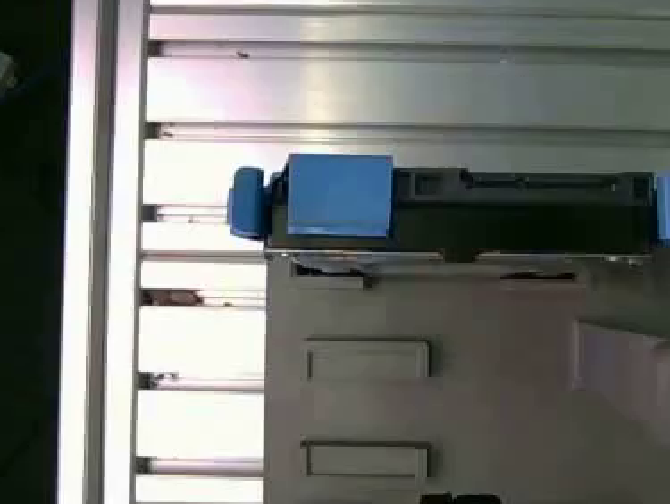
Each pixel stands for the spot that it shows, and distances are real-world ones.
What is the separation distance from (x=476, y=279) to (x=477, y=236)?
14.6 centimetres

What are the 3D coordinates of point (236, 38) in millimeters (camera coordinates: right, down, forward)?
(-47, -103, 350)

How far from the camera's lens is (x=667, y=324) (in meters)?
0.312

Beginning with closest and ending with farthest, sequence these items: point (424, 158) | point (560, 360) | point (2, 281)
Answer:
point (560, 360) < point (424, 158) < point (2, 281)

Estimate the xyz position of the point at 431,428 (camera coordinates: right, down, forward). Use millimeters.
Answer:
(44, 81, 322)

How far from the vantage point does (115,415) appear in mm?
347

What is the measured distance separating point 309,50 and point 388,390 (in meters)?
0.167

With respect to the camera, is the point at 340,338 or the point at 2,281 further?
the point at 2,281

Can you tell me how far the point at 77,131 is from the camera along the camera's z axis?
1.165ft

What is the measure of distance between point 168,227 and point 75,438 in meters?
0.109

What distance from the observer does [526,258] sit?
183mm

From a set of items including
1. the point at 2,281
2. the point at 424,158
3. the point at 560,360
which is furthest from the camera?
the point at 2,281

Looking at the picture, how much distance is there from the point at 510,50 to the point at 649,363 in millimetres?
190

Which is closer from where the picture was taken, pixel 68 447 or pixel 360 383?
pixel 360 383

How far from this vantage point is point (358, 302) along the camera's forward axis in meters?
0.327

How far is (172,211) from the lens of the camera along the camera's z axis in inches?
13.84

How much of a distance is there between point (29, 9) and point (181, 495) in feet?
3.694

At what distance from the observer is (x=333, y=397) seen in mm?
327

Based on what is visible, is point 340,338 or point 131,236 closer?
point 340,338

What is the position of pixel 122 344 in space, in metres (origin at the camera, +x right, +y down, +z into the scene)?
(-0.100, 0.044, 0.349)

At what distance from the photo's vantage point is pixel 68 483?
1.141ft

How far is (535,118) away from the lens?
33.2 centimetres

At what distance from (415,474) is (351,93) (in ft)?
0.589
